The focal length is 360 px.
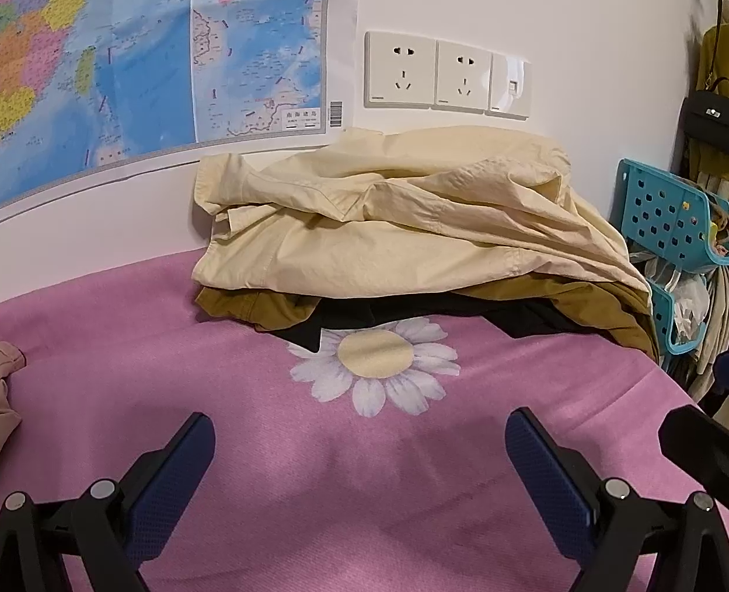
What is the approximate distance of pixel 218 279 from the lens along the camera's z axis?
5.52 inches

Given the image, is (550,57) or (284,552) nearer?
(284,552)

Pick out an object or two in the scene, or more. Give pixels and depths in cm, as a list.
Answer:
- cream garment (404,226): 14.7 cm
- pink bedspread (356,553): 8.4 cm

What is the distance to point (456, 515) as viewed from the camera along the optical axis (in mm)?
94

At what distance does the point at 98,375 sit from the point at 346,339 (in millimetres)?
118

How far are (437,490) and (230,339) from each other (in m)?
0.104

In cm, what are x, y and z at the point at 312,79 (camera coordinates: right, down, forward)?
(-2.7, -11.7, 16.7)

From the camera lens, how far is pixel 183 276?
174mm

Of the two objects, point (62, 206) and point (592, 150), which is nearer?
point (62, 206)

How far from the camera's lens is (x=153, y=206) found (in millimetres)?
172

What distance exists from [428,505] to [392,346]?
7.2cm

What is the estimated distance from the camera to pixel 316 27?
0.498ft

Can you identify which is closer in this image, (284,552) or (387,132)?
(284,552)

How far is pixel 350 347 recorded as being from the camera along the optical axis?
0.152 meters

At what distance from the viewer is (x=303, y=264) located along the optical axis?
13.4cm

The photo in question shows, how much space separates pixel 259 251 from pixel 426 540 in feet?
0.392

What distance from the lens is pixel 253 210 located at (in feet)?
0.474

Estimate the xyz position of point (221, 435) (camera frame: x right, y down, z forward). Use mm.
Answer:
(-50, 48, 111)
